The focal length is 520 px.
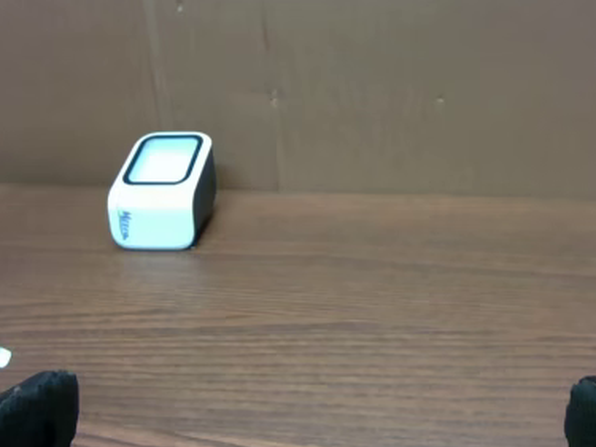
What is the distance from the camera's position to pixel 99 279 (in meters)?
0.493

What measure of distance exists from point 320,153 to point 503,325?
31.5 cm

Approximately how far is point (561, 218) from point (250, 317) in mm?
355

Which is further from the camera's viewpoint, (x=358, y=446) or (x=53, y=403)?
(x=358, y=446)

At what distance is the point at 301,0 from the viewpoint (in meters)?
0.555

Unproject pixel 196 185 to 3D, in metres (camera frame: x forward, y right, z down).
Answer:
(0.523, -0.101, -0.039)

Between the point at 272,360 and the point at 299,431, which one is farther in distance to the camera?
the point at 272,360

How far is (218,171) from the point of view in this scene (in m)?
0.670

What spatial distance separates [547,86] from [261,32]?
32.0 cm

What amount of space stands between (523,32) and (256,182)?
0.353 meters

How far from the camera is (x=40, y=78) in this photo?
667 mm

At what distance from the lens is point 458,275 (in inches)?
18.09

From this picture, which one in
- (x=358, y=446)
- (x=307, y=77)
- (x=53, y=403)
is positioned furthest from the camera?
(x=307, y=77)

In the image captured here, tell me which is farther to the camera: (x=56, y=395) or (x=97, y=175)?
(x=97, y=175)

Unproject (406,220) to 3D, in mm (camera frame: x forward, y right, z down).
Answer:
(564, 120, -4)

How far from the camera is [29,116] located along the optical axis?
697 millimetres

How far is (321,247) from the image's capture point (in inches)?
20.62

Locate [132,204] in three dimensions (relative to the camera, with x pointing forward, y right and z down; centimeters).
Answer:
(51.8, -16.3, -1.9)

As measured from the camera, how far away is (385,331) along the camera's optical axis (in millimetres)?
397

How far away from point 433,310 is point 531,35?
31.5 cm

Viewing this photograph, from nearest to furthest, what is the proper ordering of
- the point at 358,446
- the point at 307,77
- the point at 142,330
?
1. the point at 358,446
2. the point at 142,330
3. the point at 307,77

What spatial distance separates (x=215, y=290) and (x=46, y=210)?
0.310 meters

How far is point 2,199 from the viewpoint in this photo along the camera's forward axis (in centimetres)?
69.3
